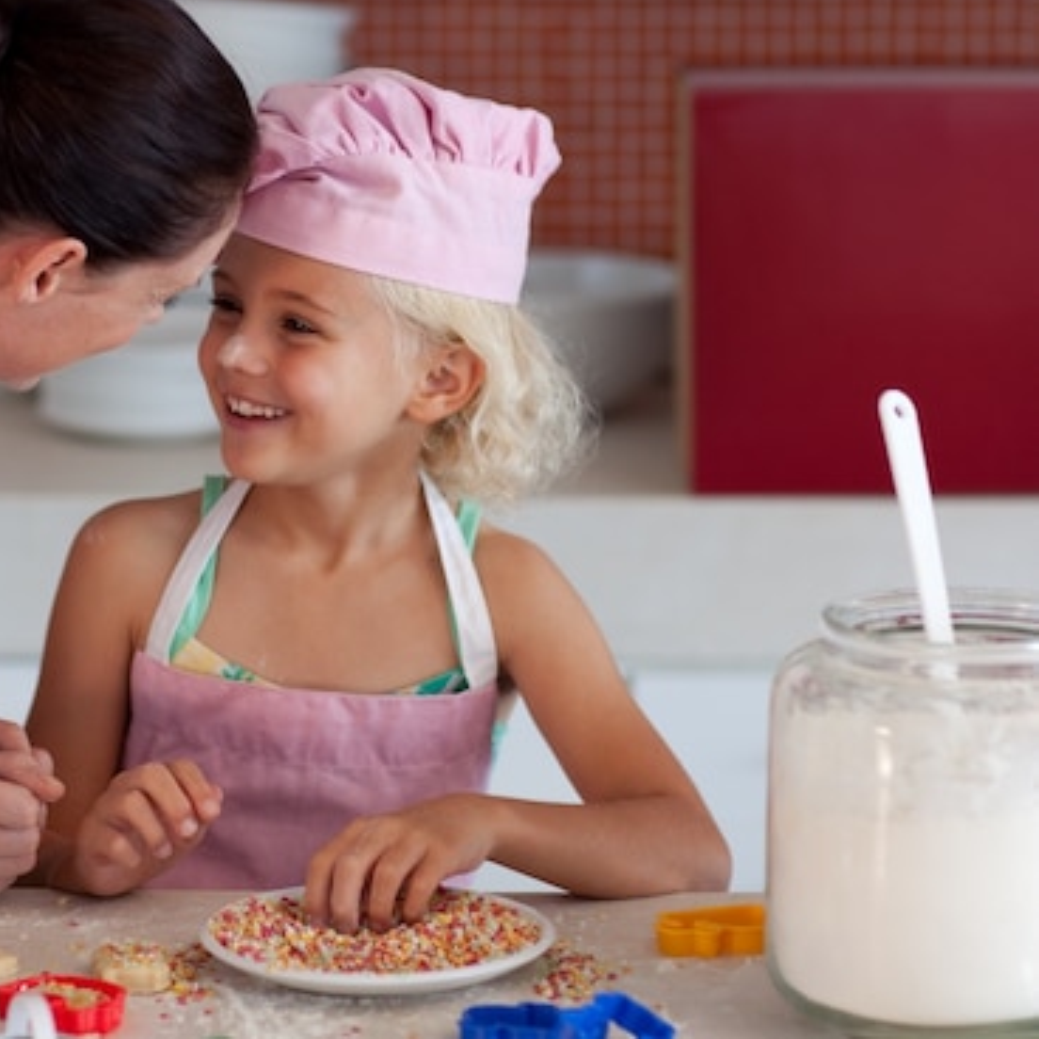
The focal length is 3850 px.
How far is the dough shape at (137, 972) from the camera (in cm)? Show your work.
Edge pixels: (90, 966), (175, 971)
Actual size across the view ≈ 4.5 cm
Size in pixels = √((175 - 90)² + (971 - 966)²) = 85 px
Depth = focal length · actual size / size in pixels = 3850 · 4.5 / 85 = 203.8 cm
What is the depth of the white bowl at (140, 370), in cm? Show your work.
Edge pixels: (35, 393), (208, 394)
Actual size across the view ≈ 16.4 cm
Size in pixels = √((208 - 35)² + (394 - 393)²) = 173 px
Depth = focal length · actual size / size in pixels = 3850 · 16.4 / 173 = 365.0 cm
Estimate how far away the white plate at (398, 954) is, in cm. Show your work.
Edge pixels: (199, 941), (555, 941)
Actual size across the view ≈ 18.7 cm
Size in pixels = 555 - 199 = 356 px
Depth = focal length · actual size / size in pixels = 3850 · 18.7 / 356 = 202.2 cm
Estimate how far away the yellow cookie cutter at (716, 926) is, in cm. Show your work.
Edge pixels: (654, 932), (765, 925)
Actual size across the view ≈ 6.1 cm
Size in pixels = √((765 - 654)² + (932 - 925)²) = 111 px
Depth = focal length · actual size / size in pixels = 3850 · 6.1 / 111 = 211.6 cm
